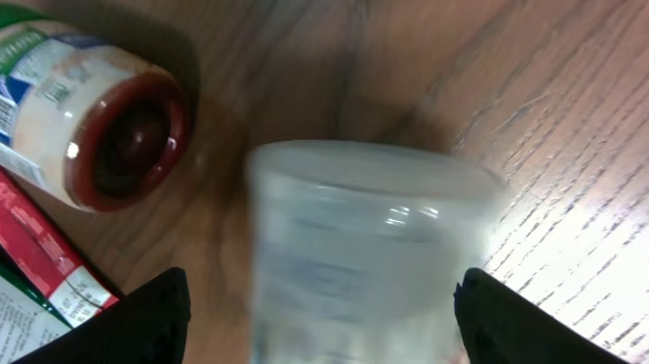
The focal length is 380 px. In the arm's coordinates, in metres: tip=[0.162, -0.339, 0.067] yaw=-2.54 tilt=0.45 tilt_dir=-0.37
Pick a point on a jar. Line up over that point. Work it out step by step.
Jar: at (69, 108)
Going straight down, the gripper lands at: (359, 224)
Offset right in the picture ≈ -0.091 m
Offset up in the picture ≈ 0.046 m
Picture right, in the arm's axes = (cos(yaw), sin(yaw)) = (cos(-2.54), sin(-2.54)) = (-0.824, -0.566)
Picture up, in the arm's axes = (-sin(yaw), cos(yaw)) = (0.566, -0.824)
Move = offset right × picture right + offset up × picture up = -0.091 × (-0.824, -0.566) + 0.046 × (0.566, -0.824) = (0.101, 0.014) m
Target = tip + move = (0.162, -0.339) + (0.101, 0.014) = (0.263, -0.325) m
Length of the move = √(0.101² + 0.014²) = 0.102 m
Already lined up (within 0.02 m)? 0.102 ≥ 0.02, so no
